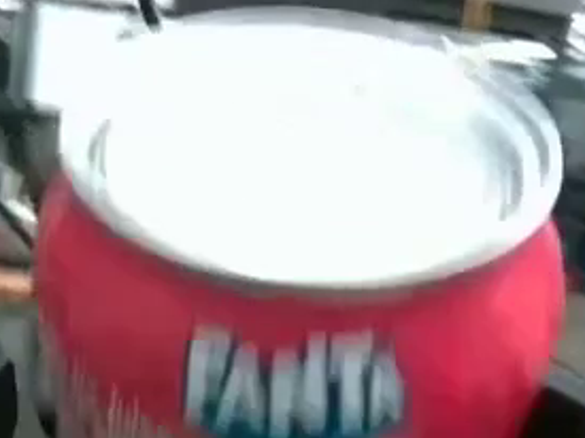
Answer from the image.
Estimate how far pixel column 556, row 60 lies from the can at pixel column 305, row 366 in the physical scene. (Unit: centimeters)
532.3 cm.
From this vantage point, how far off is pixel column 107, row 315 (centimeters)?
7.6 cm.
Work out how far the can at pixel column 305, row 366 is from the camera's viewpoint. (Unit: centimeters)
7.2 cm.
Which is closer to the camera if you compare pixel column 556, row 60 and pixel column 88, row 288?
Pixel column 88, row 288.
